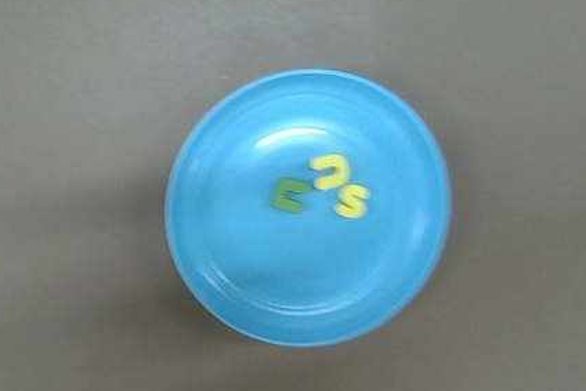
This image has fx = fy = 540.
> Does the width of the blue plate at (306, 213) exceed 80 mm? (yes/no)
yes
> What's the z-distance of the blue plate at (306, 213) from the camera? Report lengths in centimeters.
39.1
